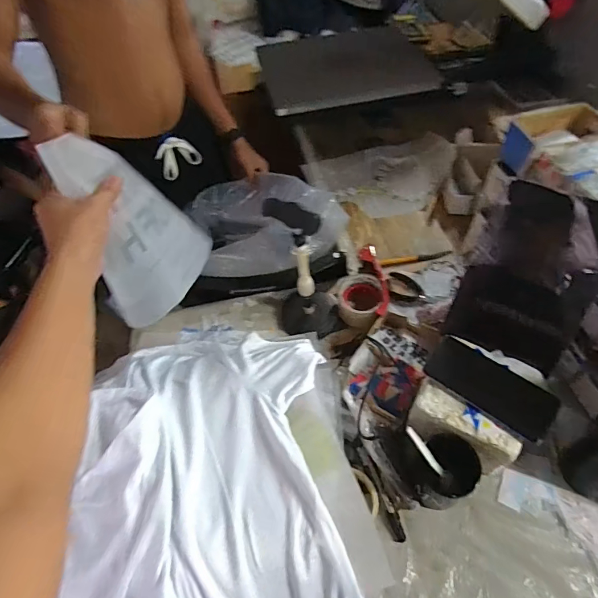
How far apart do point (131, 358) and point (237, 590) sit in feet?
1.045

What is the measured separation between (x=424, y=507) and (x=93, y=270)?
1.765 ft

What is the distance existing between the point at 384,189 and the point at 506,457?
70.6cm

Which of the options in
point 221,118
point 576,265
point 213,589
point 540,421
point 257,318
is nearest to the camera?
point 213,589

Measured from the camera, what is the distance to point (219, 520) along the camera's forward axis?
393 mm

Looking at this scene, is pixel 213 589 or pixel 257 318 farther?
pixel 257 318

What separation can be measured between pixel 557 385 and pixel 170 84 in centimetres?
95.2

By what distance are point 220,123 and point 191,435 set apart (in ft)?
2.677

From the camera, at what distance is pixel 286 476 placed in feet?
1.357

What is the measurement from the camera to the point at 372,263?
0.796 m

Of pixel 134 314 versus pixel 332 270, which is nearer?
pixel 134 314

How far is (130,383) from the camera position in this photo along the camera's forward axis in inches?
19.68

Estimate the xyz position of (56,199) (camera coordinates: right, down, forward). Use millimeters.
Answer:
(-256, -105, 435)

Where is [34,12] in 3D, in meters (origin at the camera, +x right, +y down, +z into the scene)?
(-0.462, -0.501, 0.720)

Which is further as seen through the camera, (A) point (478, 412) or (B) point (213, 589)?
(A) point (478, 412)

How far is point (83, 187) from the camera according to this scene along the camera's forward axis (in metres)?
0.458

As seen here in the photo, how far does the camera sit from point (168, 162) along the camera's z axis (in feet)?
3.066

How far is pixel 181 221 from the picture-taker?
63.9 centimetres

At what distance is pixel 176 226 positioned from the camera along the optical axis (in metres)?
0.616

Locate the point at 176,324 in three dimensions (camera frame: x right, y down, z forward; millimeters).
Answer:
(-243, 50, 816)

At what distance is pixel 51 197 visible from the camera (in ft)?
1.433

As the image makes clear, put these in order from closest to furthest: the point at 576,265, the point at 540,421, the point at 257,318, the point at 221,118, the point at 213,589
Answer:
1. the point at 213,589
2. the point at 540,421
3. the point at 576,265
4. the point at 257,318
5. the point at 221,118

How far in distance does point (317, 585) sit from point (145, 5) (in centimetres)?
95.5
